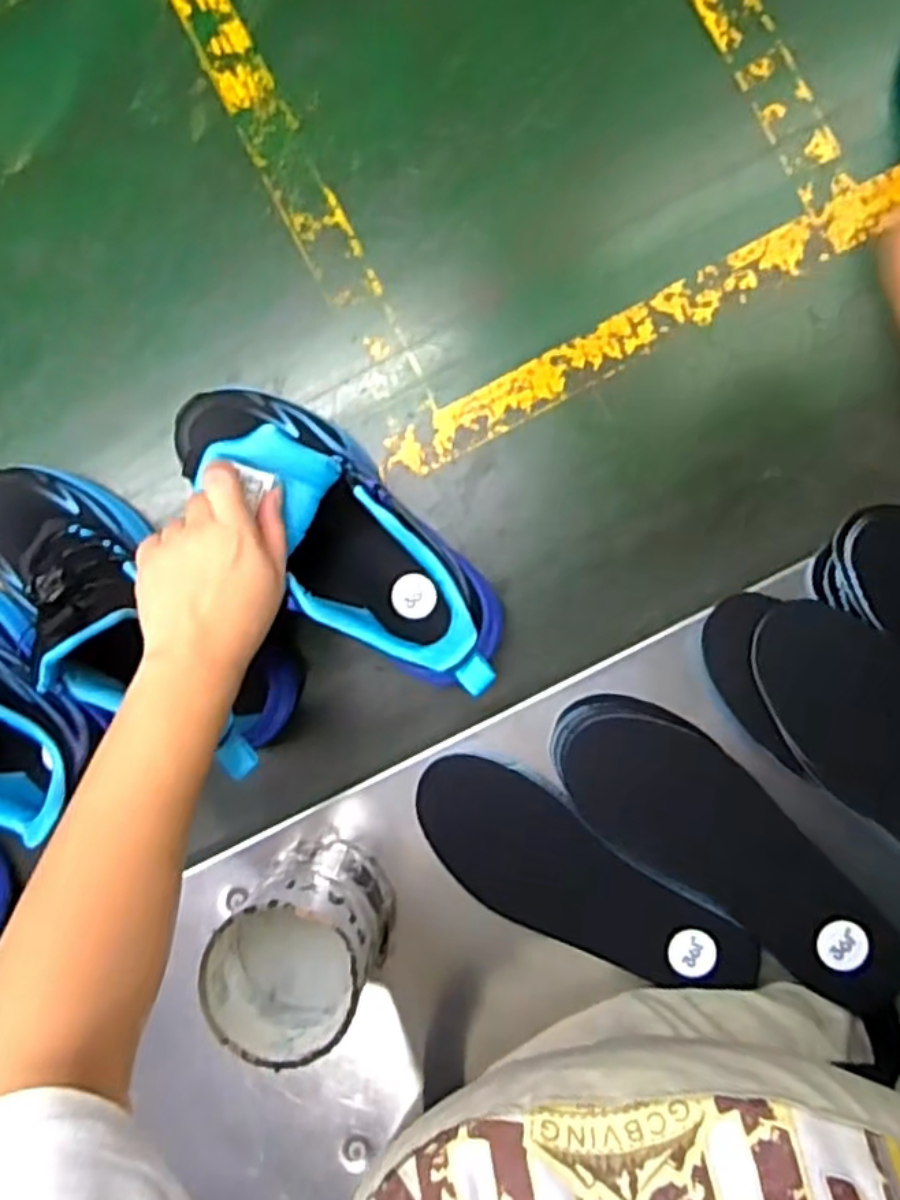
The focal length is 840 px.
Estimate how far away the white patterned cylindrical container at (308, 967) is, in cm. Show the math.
Edges: (375, 859), (219, 1043)
Actual size ≈ 14.0 cm
Apparent size = √((375 - 219)² + (1043 - 859)²) = 241 px
Distance from the camera = focal length · actual size / apparent size = 840 · 14.0 / 241 = 48.8 cm
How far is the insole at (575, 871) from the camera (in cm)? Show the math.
Edges: (433, 762), (745, 988)
Actual size ≈ 23.2 cm
Apparent size = √((745 - 433)² + (988 - 762)²) = 385 px
Distance from the camera = focal length · actual size / apparent size = 840 · 23.2 / 385 = 50.6 cm
